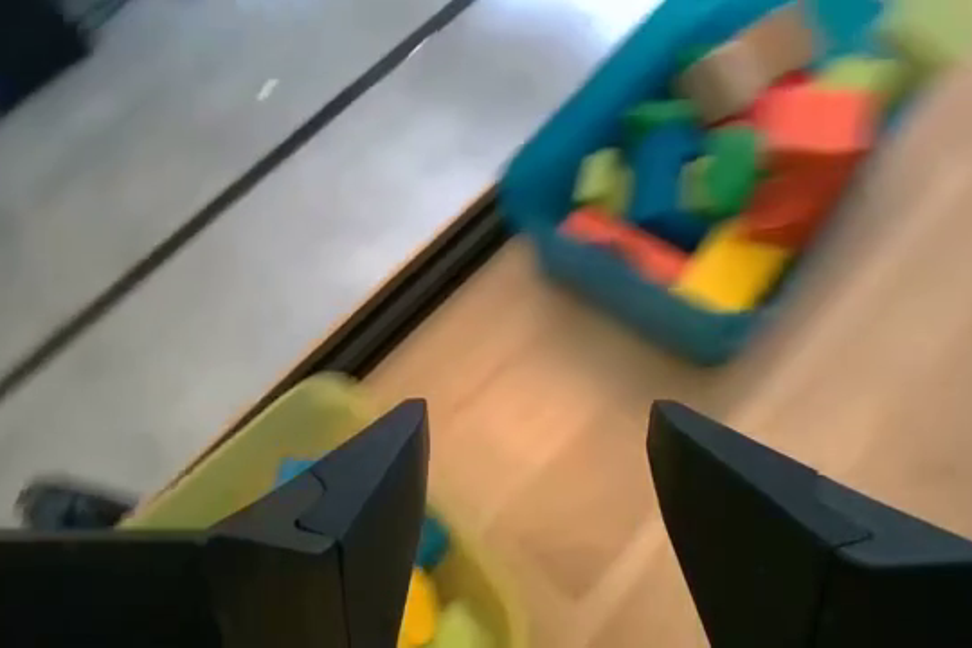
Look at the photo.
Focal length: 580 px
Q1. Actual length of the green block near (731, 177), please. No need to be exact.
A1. 36 mm

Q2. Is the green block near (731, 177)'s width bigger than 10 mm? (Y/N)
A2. Y

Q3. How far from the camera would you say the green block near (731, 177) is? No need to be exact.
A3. 246 mm

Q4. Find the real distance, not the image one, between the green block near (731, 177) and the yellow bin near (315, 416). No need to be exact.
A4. 200 mm

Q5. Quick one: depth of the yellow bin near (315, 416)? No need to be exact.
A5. 233 mm

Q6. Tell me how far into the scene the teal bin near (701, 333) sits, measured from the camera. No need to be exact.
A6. 236 mm

